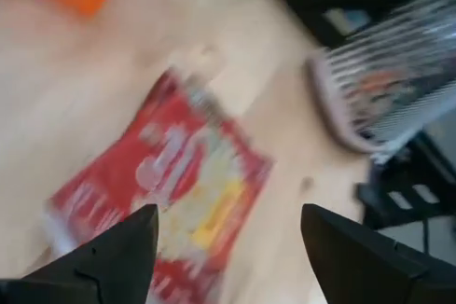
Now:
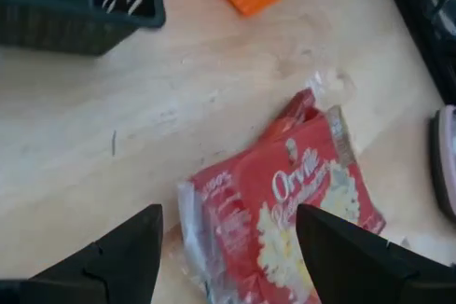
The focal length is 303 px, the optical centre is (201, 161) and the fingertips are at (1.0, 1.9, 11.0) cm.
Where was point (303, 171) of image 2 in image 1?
[171, 149]
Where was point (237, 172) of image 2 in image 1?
[98, 175]
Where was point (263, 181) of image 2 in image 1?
[127, 175]
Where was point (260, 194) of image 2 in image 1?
[128, 189]
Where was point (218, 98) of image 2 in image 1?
[73, 105]
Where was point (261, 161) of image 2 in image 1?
[121, 157]
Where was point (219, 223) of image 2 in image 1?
[92, 230]
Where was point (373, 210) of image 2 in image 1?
[258, 155]
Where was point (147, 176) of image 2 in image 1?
[12, 201]
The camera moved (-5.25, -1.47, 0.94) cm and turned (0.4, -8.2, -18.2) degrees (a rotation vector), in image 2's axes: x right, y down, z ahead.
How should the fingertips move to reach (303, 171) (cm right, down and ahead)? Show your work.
Match in image 1: (171, 149)
Lens distortion: small
Without the rotation = (171, 149) rotated by (-0.4, 8.2, 18.2) degrees = (219, 149)
Shift in x = 219 - 303 = -84 px
Pixels from centre = 219 - 201 = 18 px
Depth = (focal length × move right - pixels from centre × move ahead) / shift = (303 × (-5.25) - 18 × 0.94) / (-84) = (-1590.75 - 16.92) / (-84) = -1607.67 / (-84) = 19.1 cm
Right of the camera = (x - centre x) × depth / focal length = (303 - 201) × 19.1 / 303 = 6.4 cm
Down from the camera = (y - centre y) × depth / focal length = (171 - 161) × 19.1 / 303 = 0.6 cm
Offset = (right, down, depth) - fingertips = (6.4, 0.6, 19.1) - (1.0, 1.9, 11.0) = (5.4, -1.3, 8.1) cm
Between the fingers? no
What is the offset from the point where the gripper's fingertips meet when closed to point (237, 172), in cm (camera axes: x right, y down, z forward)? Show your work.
Match in image 1: (98, 175)
Lens distortion: small
Without the rotation = (98, 175) rotated by (-0.4, 8.2, 18.2) degrees = (144, 152)
Shift in x = 144 - 237 = -93 px
Pixels from centre = 144 - 201 = -57 px
Depth = (focal length × move right - pixels from centre × move ahead) / shift = (303 × (-5.25) - (-57) × 0.94) / (-93) = (-1590.75 - (-53.58)) / (-93) = -1537.17 / (-93) = 16.5 cm
Right of the camera = (x - centre x) × depth / focal length = (237 - 201) × 16.5 / 303 = 2.0 cm
Down from the camera = (y - centre y) × depth / focal length = (172 - 161) × 16.5 / 303 = 0.6 cm
Offset = (right, down, depth) - fingertips = (2.0, 0.6, 16.5) - (1.0, 1.9, 11.0) = (1.0, -1.3, 5.5) cm
Between the fingers? no
